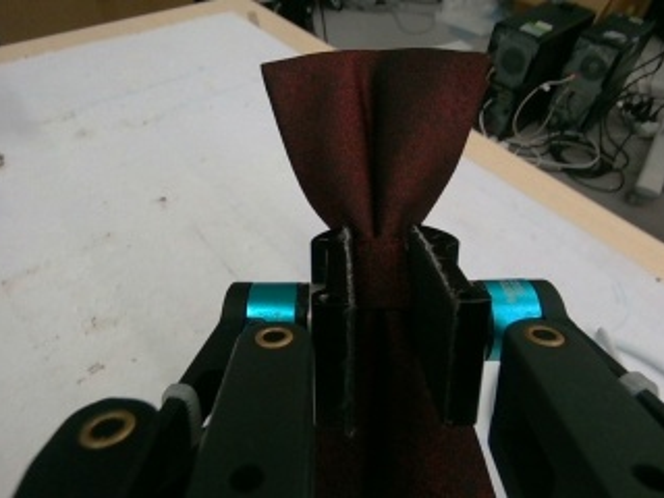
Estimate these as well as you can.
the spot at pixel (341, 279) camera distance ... 8.4 cm
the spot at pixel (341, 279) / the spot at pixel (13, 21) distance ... 202.7 cm
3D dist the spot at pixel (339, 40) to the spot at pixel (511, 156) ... 186.9 cm
